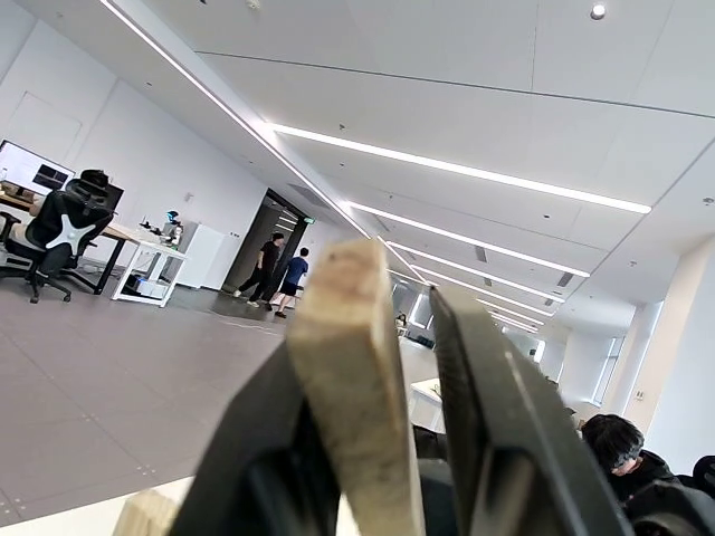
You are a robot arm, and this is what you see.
Of the pair pixel (349, 419) and pixel (641, 72), the one farther out is pixel (641, 72).
Pixel (591, 18) sits deeper in the scene than pixel (334, 277), by 1.5 m.
The photo places pixel (646, 75) at a depth of 1.7 m.
By my estimate, pixel (663, 101) is 1.8 m from the camera.
Taking depth into account, pixel (591, 18) and pixel (654, 87) are 0.5 m apart.
Pixel (654, 87) lies at roughly 1.7 m from the camera.
Pixel (663, 101) lies at a distance from pixel (646, 75) of about 0.2 m.
